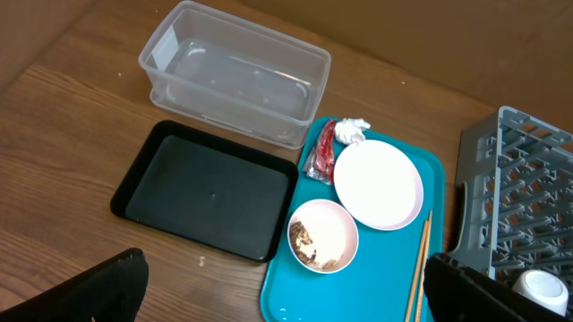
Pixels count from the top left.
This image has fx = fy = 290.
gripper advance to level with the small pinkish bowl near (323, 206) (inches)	14
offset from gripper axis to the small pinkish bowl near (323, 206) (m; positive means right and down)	(+0.06, +0.22)
